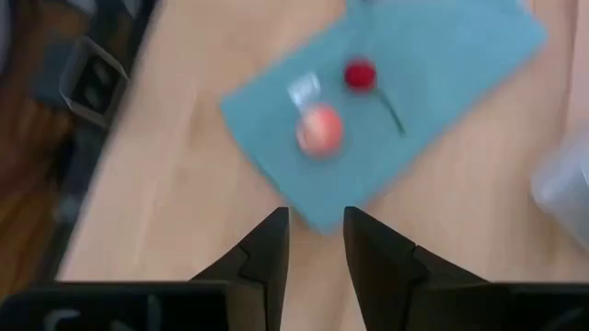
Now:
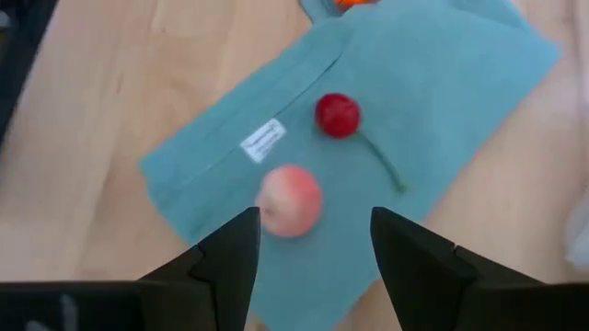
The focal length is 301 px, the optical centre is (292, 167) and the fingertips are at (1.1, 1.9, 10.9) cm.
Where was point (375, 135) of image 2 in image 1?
[388, 91]
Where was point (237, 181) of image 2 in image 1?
[285, 115]
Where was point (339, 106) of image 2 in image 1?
[360, 66]
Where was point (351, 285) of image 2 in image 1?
[360, 192]
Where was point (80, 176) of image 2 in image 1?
[178, 108]
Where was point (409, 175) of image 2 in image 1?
[411, 122]
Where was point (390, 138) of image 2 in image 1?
[399, 94]
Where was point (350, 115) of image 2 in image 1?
[369, 75]
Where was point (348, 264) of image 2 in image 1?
[359, 179]
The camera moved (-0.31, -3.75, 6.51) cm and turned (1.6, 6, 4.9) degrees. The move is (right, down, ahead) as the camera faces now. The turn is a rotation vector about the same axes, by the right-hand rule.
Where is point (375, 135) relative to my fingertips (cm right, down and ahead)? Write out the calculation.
Match in image 1: (388, 91)
Lens distortion: small
With the camera's turn undone = (388, 91) rotated by (-1.6, -6, -4.9) degrees = (348, 95)
Shift in y = 95 - 135 = -40 px
Pixels from centre = 95 - 167 = -72 px
Depth = (focal length * move down - pixels from centre * move ahead) / shift = (301 * (-3.75) - (-72) * 6.51) / (-40) = (-1128.75 - (-468.72)) / (-40) = -660.03 / (-40) = 16.5 cm
Right of the camera = (x - centre x) * depth / focal length = (375 - 292) * 16.5 / 301 = 4.5 cm
Down from the camera = (y - centre y) * depth / focal length = (135 - 167) * 16.5 / 301 = -1.8 cm
From the fingertips = (right, down, depth) - fingertips = (4.5, -1.8, 16.5) - (1.1, 1.9, 10.9) = (3.4, -3.7, 5.6) cm
Between the fingers? no
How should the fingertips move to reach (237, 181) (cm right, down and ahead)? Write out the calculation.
Match in image 1: (285, 115)
Lens distortion: small
With the camera's turn undone = (285, 115) rotated by (-1.6, -6, -4.9) degrees = (249, 125)
Shift in y = 125 - 181 = -56 px
Pixels from centre = 125 - 167 = -42 px
Depth = (focal length * move down - pixels from centre * move ahead) / shift = (301 * (-3.75) - (-42) * 6.51) / (-56) = (-1128.75 - (-273.42)) / (-56) = -855.33 / (-56) = 15.3 cm
Right of the camera = (x - centre x) * depth / focal length = (237 - 292) * 15.3 / 301 = -2.8 cm
Down from the camera = (y - centre y) * depth / focal length = (181 - 167) * 15.3 / 301 = 0.7 cm
From the fingertips = (right, down, depth) - fingertips = (-2.8, 0.7, 15.3) - (1.1, 1.9, 10.9) = (-3.9, -1.2, 4.4) cm
Between the fingers? no
